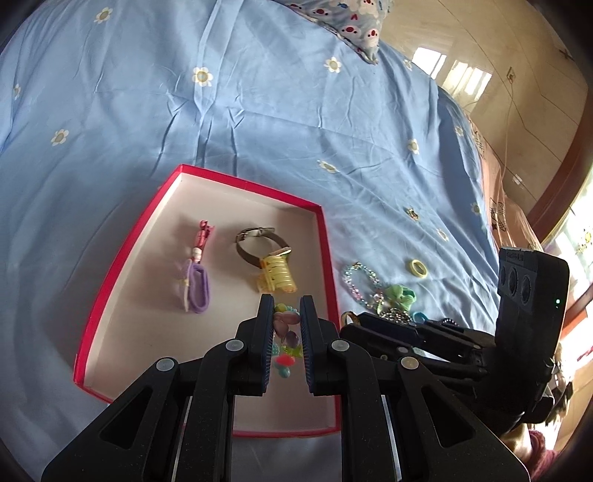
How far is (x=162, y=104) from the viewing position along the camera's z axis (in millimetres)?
335

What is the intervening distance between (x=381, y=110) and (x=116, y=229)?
0.646m

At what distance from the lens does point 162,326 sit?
165 millimetres

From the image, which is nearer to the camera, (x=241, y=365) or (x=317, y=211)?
(x=241, y=365)

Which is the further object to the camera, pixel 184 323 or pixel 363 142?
pixel 363 142

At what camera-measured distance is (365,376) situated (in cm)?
6.1

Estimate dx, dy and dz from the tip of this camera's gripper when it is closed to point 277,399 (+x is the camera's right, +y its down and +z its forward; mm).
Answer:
(-7, 96, 29)

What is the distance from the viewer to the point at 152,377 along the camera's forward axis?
0.057 m

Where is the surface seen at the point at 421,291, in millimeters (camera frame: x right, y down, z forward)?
(214, 76, 309)

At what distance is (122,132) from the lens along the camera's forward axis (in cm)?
31.1

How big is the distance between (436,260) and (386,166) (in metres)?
0.286

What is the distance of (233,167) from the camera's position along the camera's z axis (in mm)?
352

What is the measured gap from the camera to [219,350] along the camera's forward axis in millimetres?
75

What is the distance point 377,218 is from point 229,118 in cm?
34.5

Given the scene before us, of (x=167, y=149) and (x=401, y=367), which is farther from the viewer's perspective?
(x=167, y=149)

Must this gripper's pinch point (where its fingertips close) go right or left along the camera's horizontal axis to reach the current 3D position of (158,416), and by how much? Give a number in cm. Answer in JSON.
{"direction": "left", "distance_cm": 3.5}

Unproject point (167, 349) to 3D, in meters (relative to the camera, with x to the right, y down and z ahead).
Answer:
(-0.096, 0.086, 0.154)

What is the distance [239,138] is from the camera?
40.7 centimetres

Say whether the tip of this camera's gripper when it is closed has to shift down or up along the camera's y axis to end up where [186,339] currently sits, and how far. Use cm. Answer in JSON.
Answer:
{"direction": "down", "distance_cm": 4.5}

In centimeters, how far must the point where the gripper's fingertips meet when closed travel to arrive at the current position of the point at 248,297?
9.6

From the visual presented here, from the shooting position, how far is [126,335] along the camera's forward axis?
0.478 ft

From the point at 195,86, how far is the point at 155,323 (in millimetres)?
414

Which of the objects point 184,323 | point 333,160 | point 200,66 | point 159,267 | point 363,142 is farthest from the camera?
point 363,142

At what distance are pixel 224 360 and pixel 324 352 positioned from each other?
0.036 m

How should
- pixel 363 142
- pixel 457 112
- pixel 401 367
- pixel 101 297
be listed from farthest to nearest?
pixel 457 112 → pixel 363 142 → pixel 101 297 → pixel 401 367

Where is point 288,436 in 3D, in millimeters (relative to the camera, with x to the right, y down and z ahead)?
(2, 139, 122)

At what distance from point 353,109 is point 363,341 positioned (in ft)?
1.801
